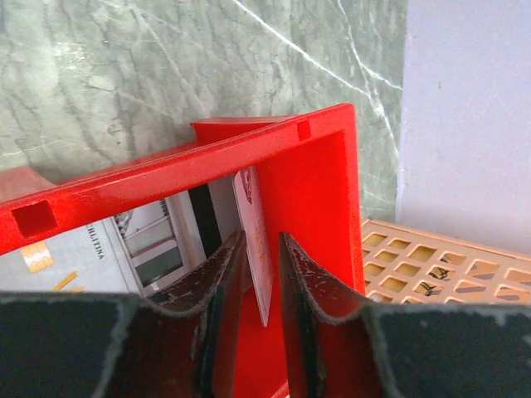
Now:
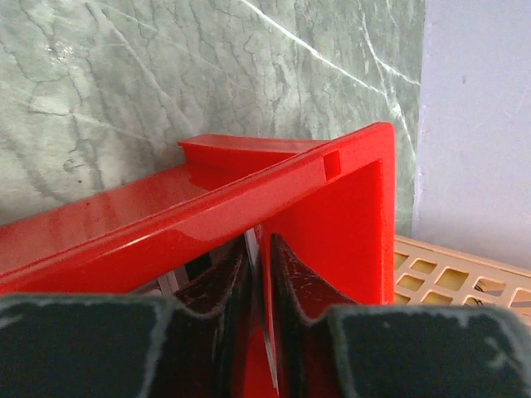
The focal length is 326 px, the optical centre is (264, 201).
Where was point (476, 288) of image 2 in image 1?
[442, 260]
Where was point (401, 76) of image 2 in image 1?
[383, 81]
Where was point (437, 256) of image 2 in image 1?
[412, 236]
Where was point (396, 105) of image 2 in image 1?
[379, 106]
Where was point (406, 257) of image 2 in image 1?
[385, 237]
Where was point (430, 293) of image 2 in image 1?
[402, 264]
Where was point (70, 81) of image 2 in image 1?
[116, 66]
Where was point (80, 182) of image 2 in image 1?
[118, 143]
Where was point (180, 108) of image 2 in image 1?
[196, 93]
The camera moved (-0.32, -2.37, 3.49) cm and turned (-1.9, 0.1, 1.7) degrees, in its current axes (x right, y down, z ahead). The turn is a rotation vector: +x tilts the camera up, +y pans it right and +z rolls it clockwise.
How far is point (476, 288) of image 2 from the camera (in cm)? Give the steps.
Same point in image 1: (442, 260)
Lens distortion: small
With the camera's turn undone = (442, 260) rotated by (1.9, -0.1, -1.7) degrees = (442, 244)
Shift in y = 244 - 288 = -44 px
Pixels from centre = 244 - 201 = 43 px
Depth = (focal length * move down - pixels from centre * move ahead) / shift = (326 * (-2.37) - 43 * 3.49) / (-44) = (-772.62 - 150.07) / (-44) = -922.69 / (-44) = 21.0 cm
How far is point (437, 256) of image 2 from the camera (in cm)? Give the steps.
Same point in image 1: (412, 236)
Lens distortion: small
With the camera's turn undone = (412, 236) rotated by (1.9, -0.1, -1.7) degrees = (412, 221)
Shift in y = 221 - 256 = -35 px
Pixels from centre = 221 - 201 = 20 px
Depth = (focal length * move down - pixels from centre * move ahead) / shift = (326 * (-2.37) - 20 * 3.49) / (-35) = (-772.62 - 69.8) / (-35) = -842.42 / (-35) = 24.1 cm
